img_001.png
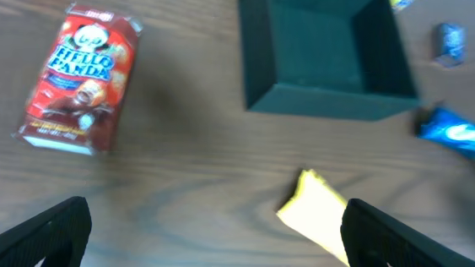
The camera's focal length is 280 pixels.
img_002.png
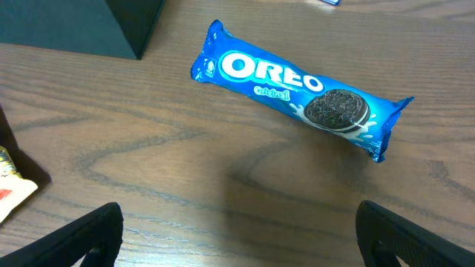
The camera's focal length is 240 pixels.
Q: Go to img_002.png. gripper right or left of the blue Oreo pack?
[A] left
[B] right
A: [A]
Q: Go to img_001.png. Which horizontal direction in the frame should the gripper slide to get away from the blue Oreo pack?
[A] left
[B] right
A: [A]
